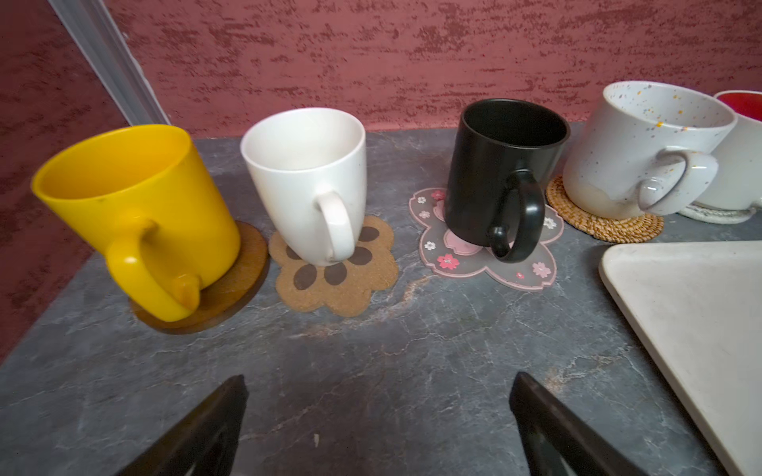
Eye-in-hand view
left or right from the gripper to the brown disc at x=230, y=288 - left
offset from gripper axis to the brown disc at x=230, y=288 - 11.8 cm left, 4.7 cm down
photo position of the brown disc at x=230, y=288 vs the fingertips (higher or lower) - higher
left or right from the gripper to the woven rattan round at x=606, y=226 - right
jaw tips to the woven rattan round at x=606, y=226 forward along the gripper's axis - 17.6 cm
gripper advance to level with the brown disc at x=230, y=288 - 11.8 cm
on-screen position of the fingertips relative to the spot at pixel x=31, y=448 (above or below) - above
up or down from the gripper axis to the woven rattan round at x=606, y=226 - down
